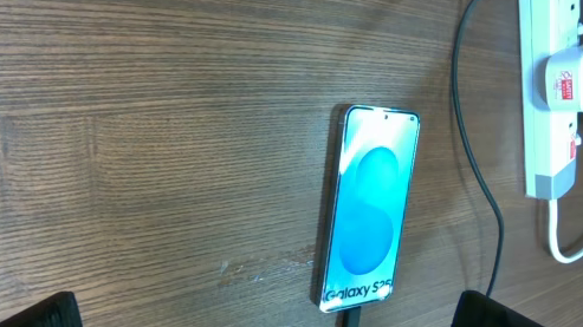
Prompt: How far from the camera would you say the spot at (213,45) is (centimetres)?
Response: 20.2 centimetres

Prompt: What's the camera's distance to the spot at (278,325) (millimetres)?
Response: 258 millimetres

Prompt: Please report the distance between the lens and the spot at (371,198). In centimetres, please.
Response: 27.2 centimetres

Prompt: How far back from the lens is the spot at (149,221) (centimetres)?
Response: 19.8 centimetres

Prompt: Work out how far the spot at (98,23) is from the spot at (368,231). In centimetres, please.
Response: 21.0 centimetres

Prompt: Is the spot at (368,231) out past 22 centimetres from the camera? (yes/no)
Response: yes

